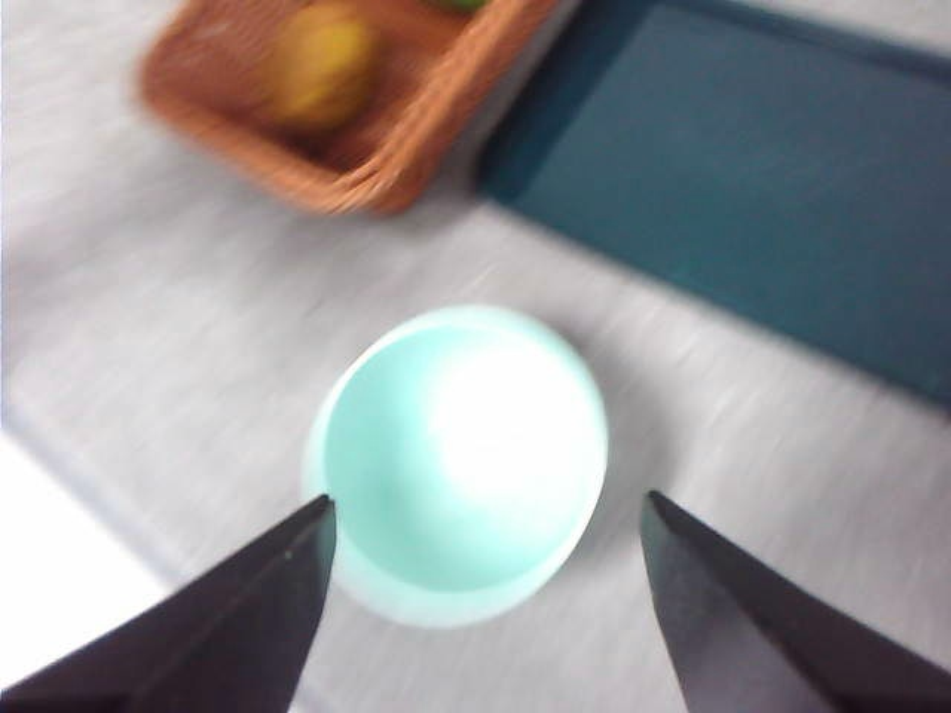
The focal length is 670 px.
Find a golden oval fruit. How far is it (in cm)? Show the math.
Position in the image: (315, 67)
Opposite edges: (271, 53), (372, 87)
Span in pixels = √((372 - 271)² + (87 - 53)²) = 107 px
Physical span ≈ 5.9 cm
Distance from the camera = focal length × physical span / span in pixels = 670 × 5.9 / 107 = 36.9 cm
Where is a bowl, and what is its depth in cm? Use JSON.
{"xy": [456, 462], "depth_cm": 31.8}
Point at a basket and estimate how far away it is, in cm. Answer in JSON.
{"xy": [390, 161], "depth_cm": 31.0}
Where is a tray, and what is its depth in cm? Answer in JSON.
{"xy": [743, 165], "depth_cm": 32.2}
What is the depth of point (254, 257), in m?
0.392
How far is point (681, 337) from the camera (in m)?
0.307
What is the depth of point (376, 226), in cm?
37.6
